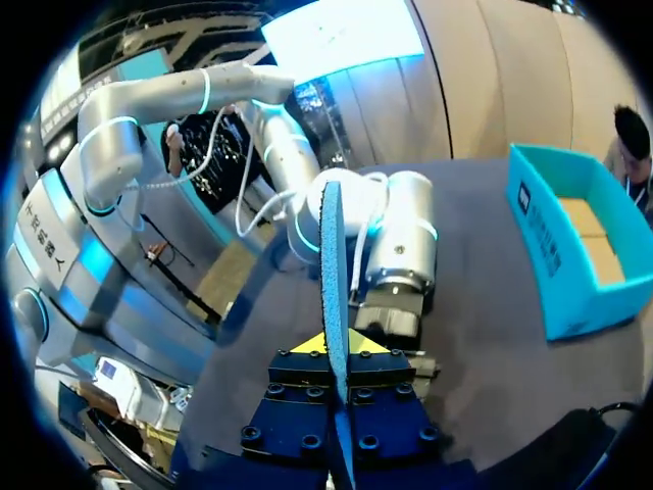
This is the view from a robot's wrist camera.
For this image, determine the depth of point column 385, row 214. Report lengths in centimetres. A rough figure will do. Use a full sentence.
The camera is separated from point column 385, row 214 by 30 cm.
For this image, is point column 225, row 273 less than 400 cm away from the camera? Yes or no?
yes
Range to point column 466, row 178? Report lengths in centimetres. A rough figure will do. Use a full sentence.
Along the camera's viewing axis, point column 466, row 178 is 51 cm out.
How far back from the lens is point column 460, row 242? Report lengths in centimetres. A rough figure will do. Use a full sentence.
In this image, the depth of point column 460, row 242 is roughly 38 cm.
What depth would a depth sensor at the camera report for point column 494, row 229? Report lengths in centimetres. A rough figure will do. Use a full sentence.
The camera is separated from point column 494, row 229 by 37 cm.
